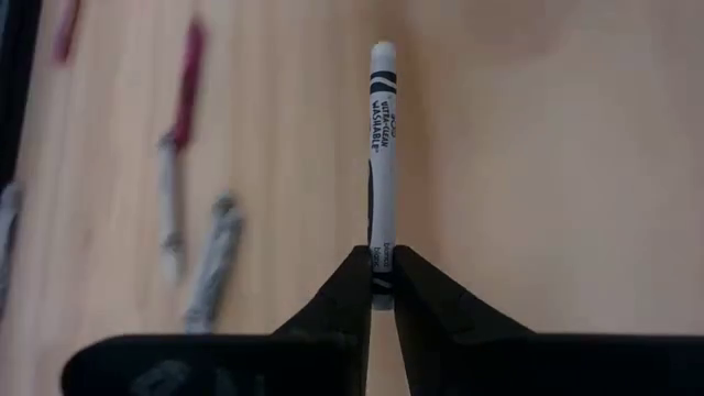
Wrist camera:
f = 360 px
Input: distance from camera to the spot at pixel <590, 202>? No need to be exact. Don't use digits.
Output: six inches
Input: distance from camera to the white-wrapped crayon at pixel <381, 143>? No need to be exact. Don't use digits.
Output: four inches
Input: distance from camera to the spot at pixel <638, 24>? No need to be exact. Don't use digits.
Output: seven inches
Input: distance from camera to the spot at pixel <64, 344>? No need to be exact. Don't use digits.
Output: eight inches
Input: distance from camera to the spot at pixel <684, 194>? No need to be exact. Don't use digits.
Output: six inches
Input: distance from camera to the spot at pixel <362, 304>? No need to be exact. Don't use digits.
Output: three inches
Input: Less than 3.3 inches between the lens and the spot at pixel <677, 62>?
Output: nope
